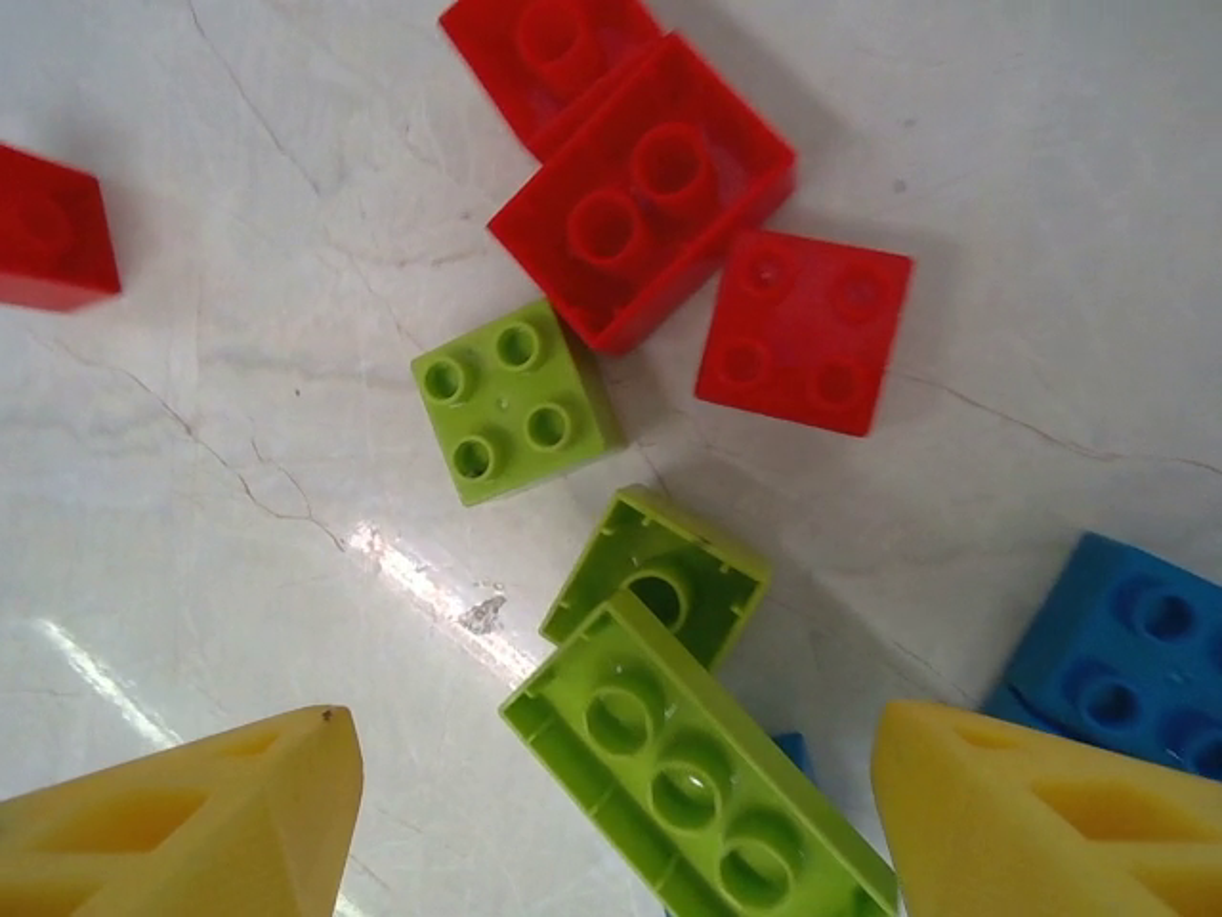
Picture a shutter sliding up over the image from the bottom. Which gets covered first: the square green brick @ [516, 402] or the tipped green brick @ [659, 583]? the tipped green brick
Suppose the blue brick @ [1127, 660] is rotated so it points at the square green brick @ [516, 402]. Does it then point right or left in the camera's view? left
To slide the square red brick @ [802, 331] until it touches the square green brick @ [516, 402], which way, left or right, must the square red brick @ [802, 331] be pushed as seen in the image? left
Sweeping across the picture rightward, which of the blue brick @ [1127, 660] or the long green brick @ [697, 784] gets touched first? the long green brick
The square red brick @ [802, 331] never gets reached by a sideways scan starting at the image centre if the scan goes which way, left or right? left
